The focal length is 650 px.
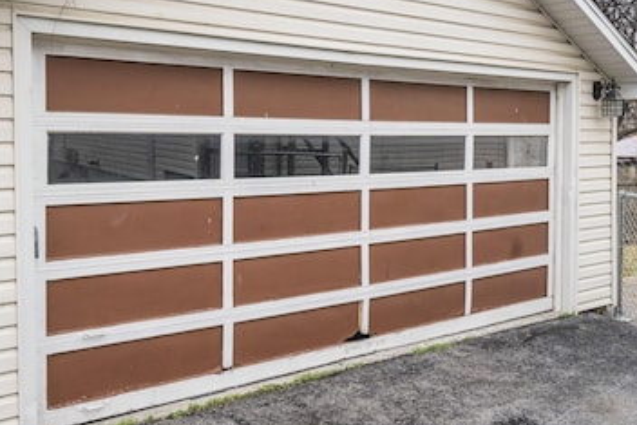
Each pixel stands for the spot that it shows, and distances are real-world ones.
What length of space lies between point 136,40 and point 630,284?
7805 mm

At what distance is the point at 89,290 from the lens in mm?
3840

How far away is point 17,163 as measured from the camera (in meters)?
3.36

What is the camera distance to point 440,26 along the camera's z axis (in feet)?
17.5

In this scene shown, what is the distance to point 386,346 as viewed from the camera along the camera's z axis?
18.1 ft

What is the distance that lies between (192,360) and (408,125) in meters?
2.56

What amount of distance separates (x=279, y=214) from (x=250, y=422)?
1399 millimetres

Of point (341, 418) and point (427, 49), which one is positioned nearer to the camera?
point (341, 418)

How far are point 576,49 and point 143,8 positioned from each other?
4.54m

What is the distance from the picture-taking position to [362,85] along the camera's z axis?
200 inches

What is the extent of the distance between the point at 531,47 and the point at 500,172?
1179 mm

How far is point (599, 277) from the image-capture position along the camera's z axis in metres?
7.23

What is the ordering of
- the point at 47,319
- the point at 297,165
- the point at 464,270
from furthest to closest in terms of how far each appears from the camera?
the point at 464,270
the point at 297,165
the point at 47,319

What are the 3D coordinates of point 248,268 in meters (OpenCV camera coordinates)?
(-0.50, 0.39, 4.56)

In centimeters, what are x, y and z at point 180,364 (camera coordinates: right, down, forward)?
(-92, 100, 431)

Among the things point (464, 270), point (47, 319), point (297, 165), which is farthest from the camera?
point (464, 270)

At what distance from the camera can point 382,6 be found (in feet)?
16.2

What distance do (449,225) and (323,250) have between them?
144 centimetres

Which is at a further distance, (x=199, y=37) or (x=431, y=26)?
(x=431, y=26)

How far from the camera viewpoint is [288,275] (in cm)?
480

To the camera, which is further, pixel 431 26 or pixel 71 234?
pixel 431 26

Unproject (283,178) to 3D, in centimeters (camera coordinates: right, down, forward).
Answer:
(-26, -25, 467)

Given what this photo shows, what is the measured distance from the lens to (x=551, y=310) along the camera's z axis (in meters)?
6.98
